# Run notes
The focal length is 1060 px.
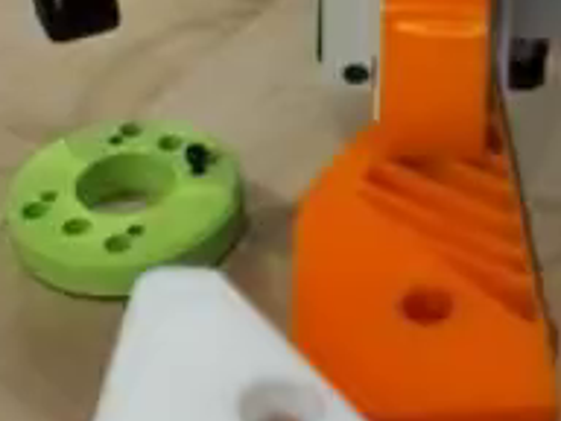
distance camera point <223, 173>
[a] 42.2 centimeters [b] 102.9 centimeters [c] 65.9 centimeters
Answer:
a
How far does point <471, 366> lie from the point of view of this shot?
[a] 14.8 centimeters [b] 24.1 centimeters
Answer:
a
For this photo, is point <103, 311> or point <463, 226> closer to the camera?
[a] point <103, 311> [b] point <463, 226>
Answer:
b
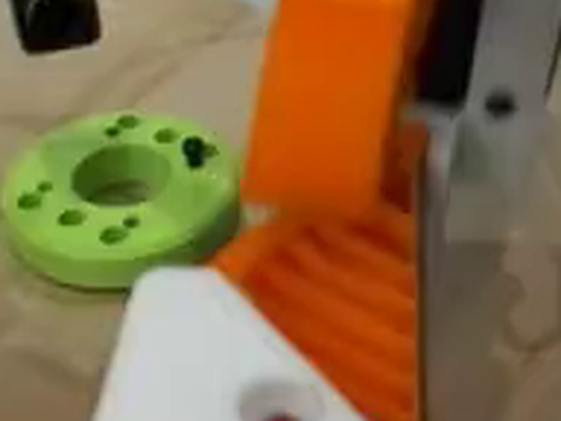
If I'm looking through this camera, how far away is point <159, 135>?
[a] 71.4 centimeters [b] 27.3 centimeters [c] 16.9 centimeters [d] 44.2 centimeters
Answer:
d
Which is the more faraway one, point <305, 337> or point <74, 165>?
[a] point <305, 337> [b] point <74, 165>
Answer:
b
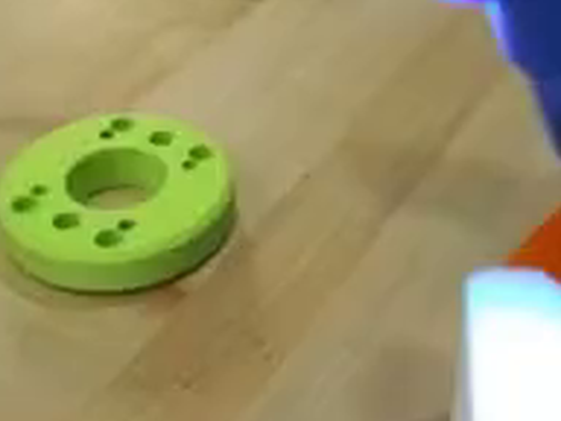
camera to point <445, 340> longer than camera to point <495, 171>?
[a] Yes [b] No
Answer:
b
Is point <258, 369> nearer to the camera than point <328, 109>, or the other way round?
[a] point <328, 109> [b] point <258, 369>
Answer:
b
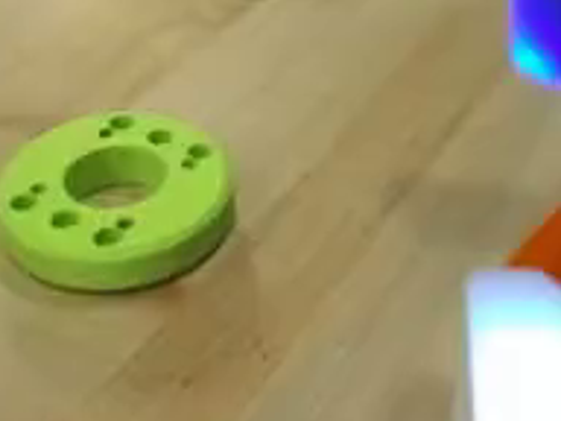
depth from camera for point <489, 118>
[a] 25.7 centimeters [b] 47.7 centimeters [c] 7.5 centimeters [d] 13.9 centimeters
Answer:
b
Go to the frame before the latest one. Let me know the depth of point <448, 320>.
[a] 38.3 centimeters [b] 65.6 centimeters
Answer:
a
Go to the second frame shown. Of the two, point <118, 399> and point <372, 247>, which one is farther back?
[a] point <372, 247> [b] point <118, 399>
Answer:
a
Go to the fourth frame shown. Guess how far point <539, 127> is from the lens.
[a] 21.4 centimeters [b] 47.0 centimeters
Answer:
b
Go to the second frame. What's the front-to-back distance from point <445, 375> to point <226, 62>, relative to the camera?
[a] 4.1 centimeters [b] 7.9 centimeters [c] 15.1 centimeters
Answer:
c
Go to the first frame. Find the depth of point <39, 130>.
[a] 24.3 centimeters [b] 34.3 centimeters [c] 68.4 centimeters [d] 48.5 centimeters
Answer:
d
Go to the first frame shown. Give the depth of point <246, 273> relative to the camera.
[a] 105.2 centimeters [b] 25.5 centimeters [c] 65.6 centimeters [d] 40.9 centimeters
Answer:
d
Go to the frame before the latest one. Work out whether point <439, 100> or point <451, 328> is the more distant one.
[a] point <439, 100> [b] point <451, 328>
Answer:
a
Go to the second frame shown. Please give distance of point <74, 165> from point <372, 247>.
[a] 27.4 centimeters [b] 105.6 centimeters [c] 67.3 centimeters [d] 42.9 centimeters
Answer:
a
